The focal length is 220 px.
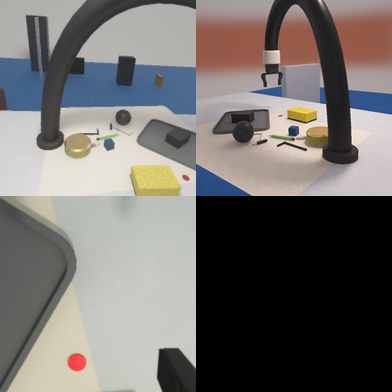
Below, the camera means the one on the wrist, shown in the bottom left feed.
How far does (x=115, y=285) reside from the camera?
211 millimetres

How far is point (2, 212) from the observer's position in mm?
195

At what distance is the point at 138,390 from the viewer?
23.7 cm

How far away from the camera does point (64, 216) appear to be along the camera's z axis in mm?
198

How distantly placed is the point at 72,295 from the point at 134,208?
0.316ft

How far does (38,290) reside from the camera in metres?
0.210

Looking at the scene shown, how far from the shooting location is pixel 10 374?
0.221 m

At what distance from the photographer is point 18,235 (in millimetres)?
199

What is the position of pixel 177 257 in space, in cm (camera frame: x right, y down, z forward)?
(7.3, -3.4, 20.4)

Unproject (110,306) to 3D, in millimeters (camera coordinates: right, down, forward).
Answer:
(12, 12, 216)

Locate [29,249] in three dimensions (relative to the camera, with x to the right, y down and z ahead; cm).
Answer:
(-6.1, -4.0, 20.1)

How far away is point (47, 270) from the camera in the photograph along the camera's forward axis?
20.5cm

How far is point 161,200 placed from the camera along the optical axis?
193 mm
